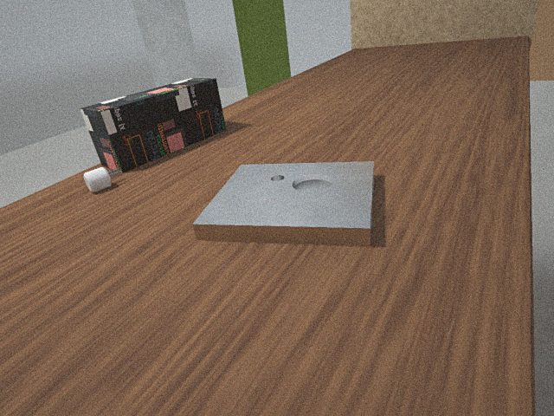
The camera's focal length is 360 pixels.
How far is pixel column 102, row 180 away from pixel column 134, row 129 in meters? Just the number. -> 0.098
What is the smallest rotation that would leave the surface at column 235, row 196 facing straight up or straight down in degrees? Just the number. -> 0
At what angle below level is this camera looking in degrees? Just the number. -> 29
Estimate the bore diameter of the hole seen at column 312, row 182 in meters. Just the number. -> 0.042
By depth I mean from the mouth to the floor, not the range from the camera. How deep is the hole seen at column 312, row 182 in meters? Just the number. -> 0.006
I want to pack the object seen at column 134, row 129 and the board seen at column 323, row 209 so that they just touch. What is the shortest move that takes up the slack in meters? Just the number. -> 0.185
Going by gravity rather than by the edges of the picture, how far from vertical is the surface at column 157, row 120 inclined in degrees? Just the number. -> 0
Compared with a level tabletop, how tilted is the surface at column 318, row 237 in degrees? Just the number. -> 90
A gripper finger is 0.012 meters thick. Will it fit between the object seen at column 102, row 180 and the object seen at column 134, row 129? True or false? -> true
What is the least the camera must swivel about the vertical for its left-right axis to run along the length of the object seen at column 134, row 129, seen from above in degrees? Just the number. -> 49
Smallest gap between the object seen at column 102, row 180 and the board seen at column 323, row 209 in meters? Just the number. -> 0.171
